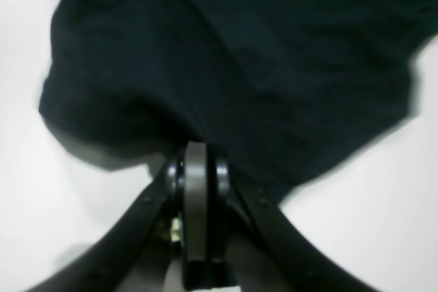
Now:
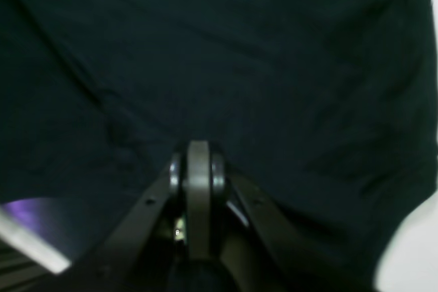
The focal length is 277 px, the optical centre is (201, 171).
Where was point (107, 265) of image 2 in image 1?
on the gripper
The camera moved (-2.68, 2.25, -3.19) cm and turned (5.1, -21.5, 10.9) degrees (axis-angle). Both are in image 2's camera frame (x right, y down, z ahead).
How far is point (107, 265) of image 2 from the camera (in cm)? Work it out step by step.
Same point in image 1: it moves with the camera, so can't triangulate
Depth by eye ≈ 5.9 cm
